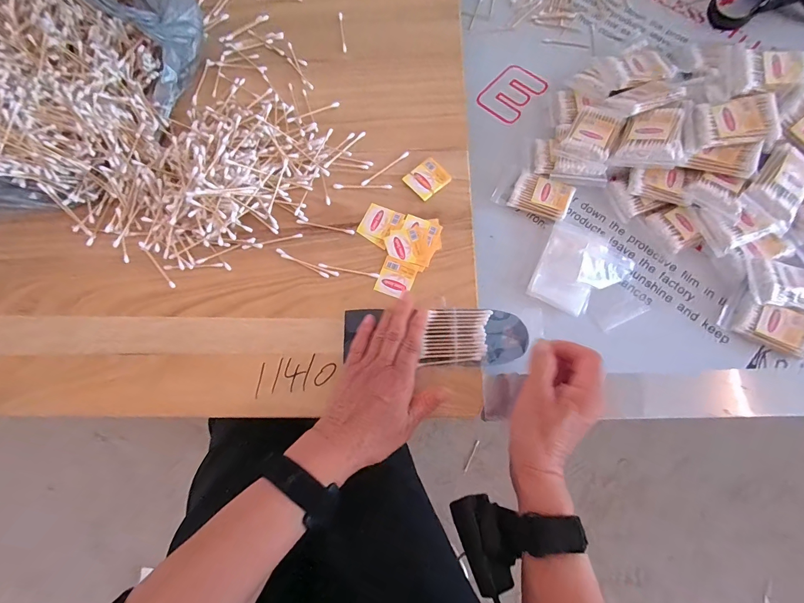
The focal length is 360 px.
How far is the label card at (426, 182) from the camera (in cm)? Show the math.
Edges: (412, 191), (442, 166)
Real size ≈ 4.7 cm
Size in pixels = √((442 − 412)² + (191 − 166)²) = 39 px
Distance from the camera = focal length × real size ÷ size in pixels = 360 × 4.7 ÷ 39 = 43.4 cm
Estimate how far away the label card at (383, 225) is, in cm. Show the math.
Edges: (389, 209), (370, 242)
Real size ≈ 4.5 cm
Size in pixels = √((389 − 370)² + (242 − 209)²) = 38 px
Distance from the camera = focal length × real size ÷ size in pixels = 360 × 4.5 ÷ 38 = 42.6 cm
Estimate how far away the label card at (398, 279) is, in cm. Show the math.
Edges: (402, 262), (389, 296)
Real size ≈ 4.1 cm
Size in pixels = √((402 − 389)² + (296 − 262)²) = 36 px
Distance from the camera = focal length × real size ÷ size in pixels = 360 × 4.1 ÷ 36 = 41.0 cm
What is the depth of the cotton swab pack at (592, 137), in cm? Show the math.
Edges: (594, 107), (570, 157)
Real size ≈ 6.9 cm
Size in pixels = √((594 − 570)² + (157 − 107)²) = 55 px
Distance from the camera = focal length × real size ÷ size in pixels = 360 × 6.9 ÷ 55 = 45.2 cm
